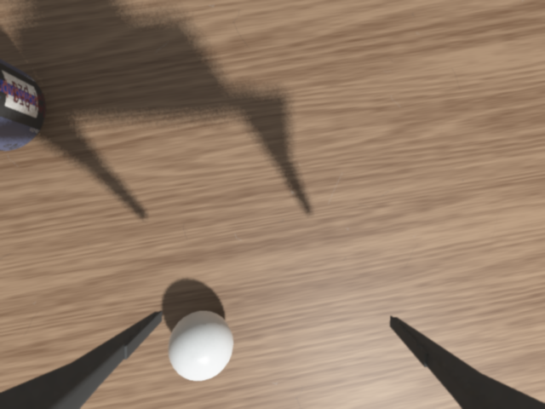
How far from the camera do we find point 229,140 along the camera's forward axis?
20.8cm

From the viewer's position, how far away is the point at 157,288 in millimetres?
206

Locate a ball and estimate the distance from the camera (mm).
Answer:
(200, 345), 171 mm

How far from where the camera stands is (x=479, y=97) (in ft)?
0.710

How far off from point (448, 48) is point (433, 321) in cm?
18.6

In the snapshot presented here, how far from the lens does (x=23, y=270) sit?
0.202 meters

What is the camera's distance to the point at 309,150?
0.211 meters

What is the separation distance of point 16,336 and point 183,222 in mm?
128

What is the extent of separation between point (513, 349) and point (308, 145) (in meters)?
0.200

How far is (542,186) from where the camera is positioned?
0.219 meters

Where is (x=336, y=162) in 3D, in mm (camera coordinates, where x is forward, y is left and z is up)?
(212, -43, 28)

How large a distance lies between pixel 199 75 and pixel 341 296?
174 mm

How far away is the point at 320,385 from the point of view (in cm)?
21.1

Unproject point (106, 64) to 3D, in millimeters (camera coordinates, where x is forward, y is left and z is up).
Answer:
(204, 107, 91)

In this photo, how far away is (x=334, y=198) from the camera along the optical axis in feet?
0.694
